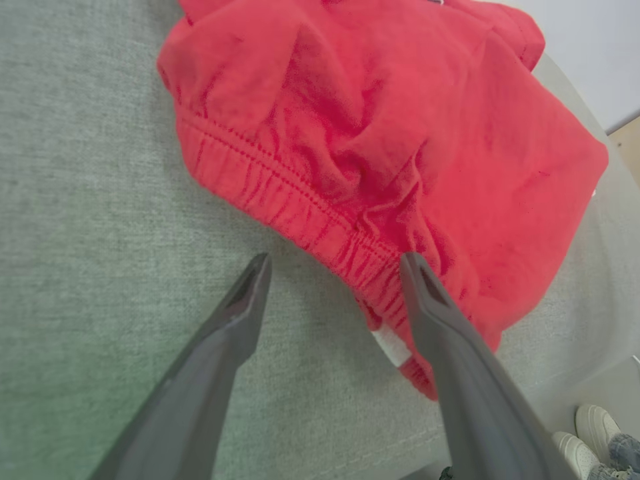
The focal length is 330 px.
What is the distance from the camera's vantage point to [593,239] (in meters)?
0.28

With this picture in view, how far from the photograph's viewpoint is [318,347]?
12.3cm

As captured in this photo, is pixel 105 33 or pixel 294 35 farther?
pixel 105 33

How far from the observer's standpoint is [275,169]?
0.336ft

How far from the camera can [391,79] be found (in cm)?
10.9

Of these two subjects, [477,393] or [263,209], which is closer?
[477,393]

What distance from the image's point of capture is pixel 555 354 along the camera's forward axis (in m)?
0.20

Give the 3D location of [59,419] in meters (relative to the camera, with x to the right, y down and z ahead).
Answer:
(-0.068, 0.047, 0.082)

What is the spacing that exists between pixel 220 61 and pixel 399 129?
5.7 cm

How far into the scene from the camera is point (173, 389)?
64mm

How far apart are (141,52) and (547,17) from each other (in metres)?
0.90

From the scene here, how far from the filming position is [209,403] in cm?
6.7

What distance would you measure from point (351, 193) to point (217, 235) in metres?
0.05

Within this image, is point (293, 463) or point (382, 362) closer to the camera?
point (293, 463)

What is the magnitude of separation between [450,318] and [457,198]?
0.08 m

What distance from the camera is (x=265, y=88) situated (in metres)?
0.10

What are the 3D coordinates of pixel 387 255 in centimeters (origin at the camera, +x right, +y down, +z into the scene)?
(2.4, 0.5, 11.4)

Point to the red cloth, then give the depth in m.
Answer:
[384, 119], 0.105 m
